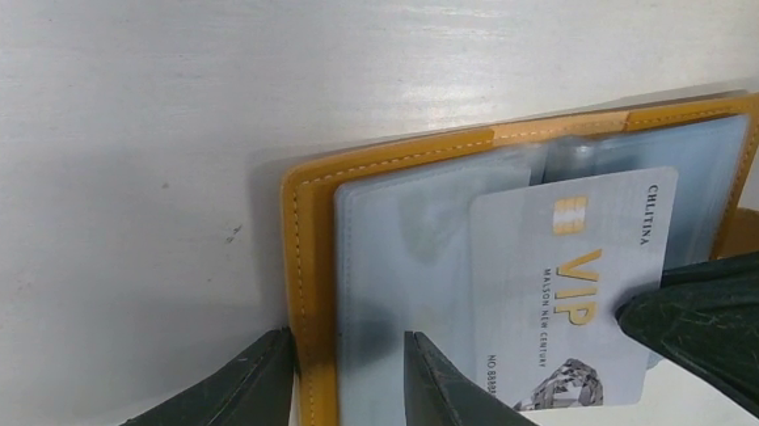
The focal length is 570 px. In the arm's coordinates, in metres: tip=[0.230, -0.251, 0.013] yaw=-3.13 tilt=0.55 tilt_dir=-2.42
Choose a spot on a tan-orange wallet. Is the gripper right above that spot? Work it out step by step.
Tan-orange wallet: at (313, 178)
Where the gripper would land: (347, 339)
Gap right in the picture ≈ -0.005 m
Gap up in the picture ≈ 0.044 m
Picture right, in the arm's axes = (cos(yaw), sin(yaw)) = (cos(-3.13), sin(-3.13)) = (-1.000, -0.012)
Picture up, in the arm's axes = (-sin(yaw), cos(yaw)) = (0.012, -1.000)
Move = gap right * picture right + gap up * picture up = -0.005 * (-1.000, -0.012) + 0.044 * (0.012, -1.000) = (0.006, -0.044) m
New position = tip + move = (0.230, -0.251) + (0.006, -0.044) = (0.236, -0.295) m
Length of the move = sqrt(0.006^2 + (-0.044)^2) = 0.044 m
Lined up (within 0.02 m)? 0.044 >= 0.02, so no
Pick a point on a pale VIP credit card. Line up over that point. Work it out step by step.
Pale VIP credit card: at (568, 237)
Where the gripper would land: (347, 339)
Gap right in the picture ≈ 0.063 m
Gap up in the picture ≈ 0.019 m
Picture right, in the arm's axes = (cos(yaw), sin(yaw)) = (cos(-3.13), sin(-3.13)) = (-1.000, -0.012)
Picture up, in the arm's axes = (-sin(yaw), cos(yaw)) = (0.012, -1.000)
Move = gap right * picture right + gap up * picture up = 0.063 * (-1.000, -0.012) + 0.019 * (0.012, -1.000) = (-0.063, -0.020) m
New position = tip + move = (0.230, -0.251) + (-0.063, -0.020) = (0.167, -0.271) m
Length of the move = sqrt((-0.063)^2 + (-0.020)^2) = 0.066 m
Lined up to begin with (within 0.02 m)? 0.066 >= 0.02, so no
